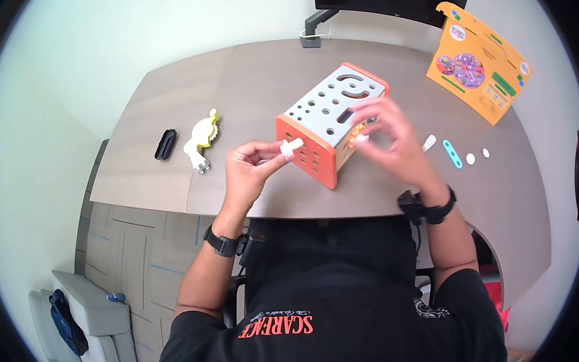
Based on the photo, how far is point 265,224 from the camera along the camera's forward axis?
51.3 cm

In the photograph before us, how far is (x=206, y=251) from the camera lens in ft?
1.039

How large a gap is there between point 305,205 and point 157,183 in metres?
0.457

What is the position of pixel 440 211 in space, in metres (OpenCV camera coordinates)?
(0.238, 0.050, 0.249)

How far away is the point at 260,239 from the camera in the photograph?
35.0cm

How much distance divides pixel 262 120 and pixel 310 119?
25.7 cm

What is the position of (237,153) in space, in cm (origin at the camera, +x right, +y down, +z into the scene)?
(-8.3, -4.4, 31.5)

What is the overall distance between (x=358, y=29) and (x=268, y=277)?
108.1cm

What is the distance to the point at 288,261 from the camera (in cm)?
44.7

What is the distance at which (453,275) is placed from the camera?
248 millimetres

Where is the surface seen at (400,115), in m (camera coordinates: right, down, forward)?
(0.151, -0.088, 0.232)

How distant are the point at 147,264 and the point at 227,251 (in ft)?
4.362

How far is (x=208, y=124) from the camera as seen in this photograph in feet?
1.774

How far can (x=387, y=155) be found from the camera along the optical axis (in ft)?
0.802

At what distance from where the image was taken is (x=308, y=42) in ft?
2.346

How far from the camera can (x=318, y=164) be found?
0.411 meters

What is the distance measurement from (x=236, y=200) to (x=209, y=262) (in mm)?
128

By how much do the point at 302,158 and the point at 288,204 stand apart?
0.366ft

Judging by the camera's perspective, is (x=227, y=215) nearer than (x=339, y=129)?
Yes
